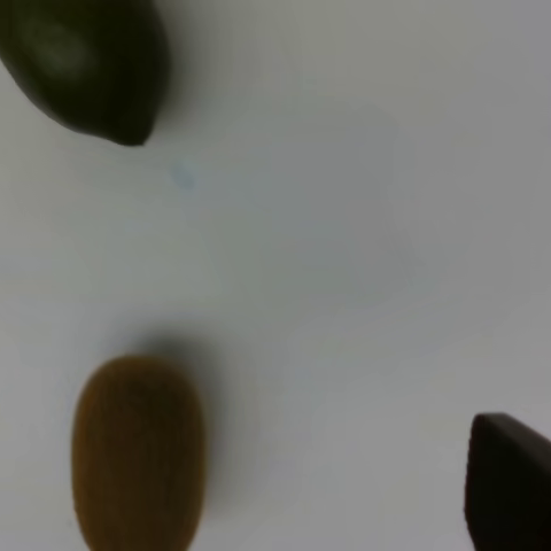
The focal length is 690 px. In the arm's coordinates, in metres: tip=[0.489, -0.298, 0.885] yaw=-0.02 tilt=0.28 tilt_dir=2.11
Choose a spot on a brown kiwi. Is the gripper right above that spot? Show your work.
Brown kiwi: pixel (138, 454)
Spot straight below the gripper: (267, 290)
Error right in the picture ≈ -0.045 m
Error up in the picture ≈ -0.054 m
Picture right, in the arm's axes = (cos(yaw), sin(yaw)) = (cos(-0.02), sin(-0.02)) = (1.000, -0.020)
Picture up, in the arm's axes = (-sin(yaw), cos(yaw)) = (0.020, 1.000)
Move = error right × picture right + error up × picture up = -0.045 × (1.000, -0.020) + (-0.054) × (0.020, 1.000) = (-0.046, -0.053) m
Goal = tip + move = (0.489, -0.298) + (-0.046, -0.053) = (0.443, -0.351) m
Length of the move = √((-0.046)² + (-0.053)²) = 0.070 m
Lined up (within 0.02 m)? 0.070 ≥ 0.02, so no
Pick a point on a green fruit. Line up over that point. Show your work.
Green fruit: pixel (87, 60)
Spot straight below the gripper: (267, 290)
Error right in the picture ≈ -0.058 m
Error up in the picture ≈ 0.085 m
Picture right, in the arm's axes = (cos(yaw), sin(yaw)) = (cos(-0.02), sin(-0.02)) = (1.000, -0.020)
Picture up, in the arm's axes = (-sin(yaw), cos(yaw)) = (0.020, 1.000)
Move = error right × picture right + error up × picture up = -0.058 × (1.000, -0.020) + 0.085 × (0.020, 1.000) = (-0.056, 0.086) m
Goal = tip + move = (0.489, -0.298) + (-0.056, 0.086) = (0.433, -0.212) m
Length of the move = √((-0.056)² + 0.086²) = 0.103 m
Lined up before the move (within 0.02 m)? 0.103 ≥ 0.02, so no
